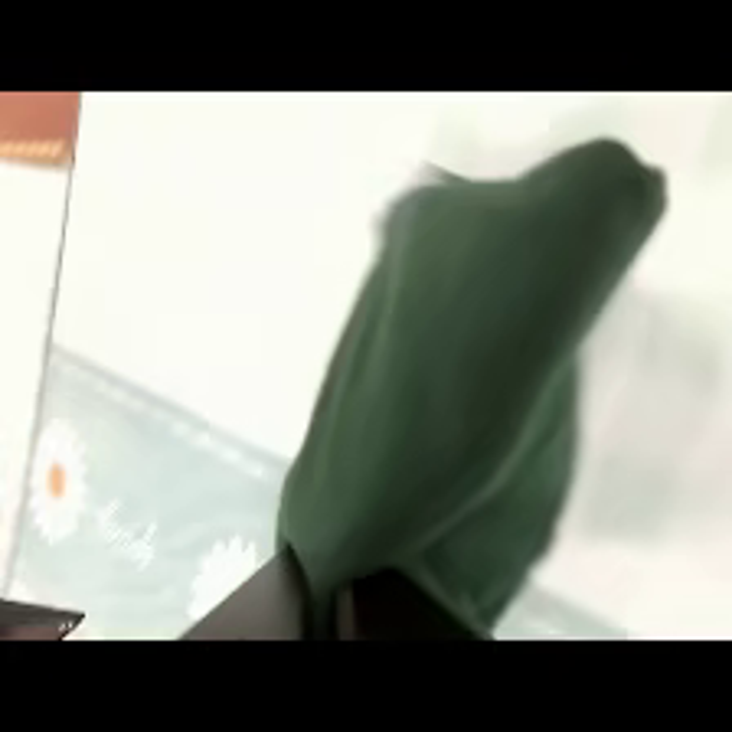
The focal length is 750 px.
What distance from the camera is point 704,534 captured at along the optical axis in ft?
1.124
